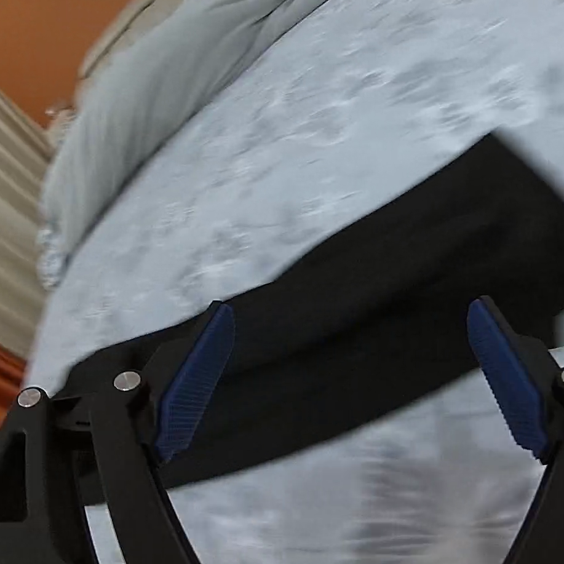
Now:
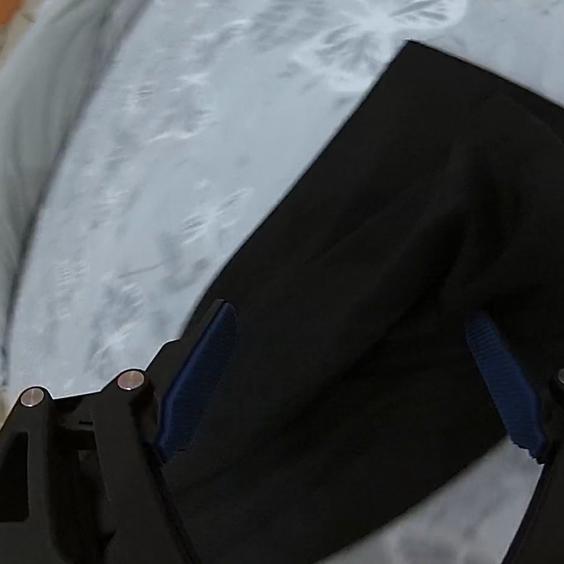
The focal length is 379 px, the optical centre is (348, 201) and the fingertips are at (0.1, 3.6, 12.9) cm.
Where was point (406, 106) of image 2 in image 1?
[477, 170]
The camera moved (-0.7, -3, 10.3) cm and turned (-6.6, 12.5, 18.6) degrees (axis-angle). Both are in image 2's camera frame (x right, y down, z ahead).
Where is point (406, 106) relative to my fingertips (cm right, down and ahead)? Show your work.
Same point in image 1: (477, 170)
Lens distortion: too large to triangulate
Depth ≈ 17.1 cm
Right of the camera = (x − centre x) × depth ÷ focal length = (406 − 348) × 17.1 ÷ 379 = 2.6 cm
Down from the camera = (y − centre y) × depth ÷ focal length = (106 − 201) × 17.1 ÷ 379 = -4.3 cm
From the fingertips = (right, down, depth) − fingertips = (2.6, -4.3, 17.1) − (0.1, 3.6, 12.9) = (2.5, -7.9, 4.2) cm
Between the fingers? no
